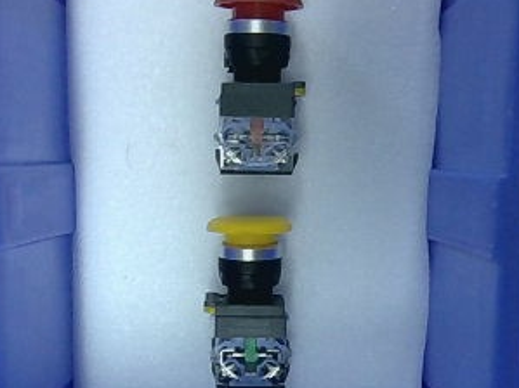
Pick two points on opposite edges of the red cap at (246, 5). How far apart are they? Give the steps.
Real span ≈ 3.7 cm
Edge pixels: (216, 5), (302, 5)
Span in pixels = 302 - 216 = 86 px
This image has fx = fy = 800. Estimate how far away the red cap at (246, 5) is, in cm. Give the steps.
Distance = focal length · real span / span in pixels = 800 · 3.7 / 86 = 34.4 cm
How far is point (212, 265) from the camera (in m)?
0.39
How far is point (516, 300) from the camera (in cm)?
28.5
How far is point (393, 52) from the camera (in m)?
0.37
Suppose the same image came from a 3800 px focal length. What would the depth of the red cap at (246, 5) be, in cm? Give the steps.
Distance = focal length · real span / span in pixels = 3800 · 3.7 / 86 = 163.5 cm
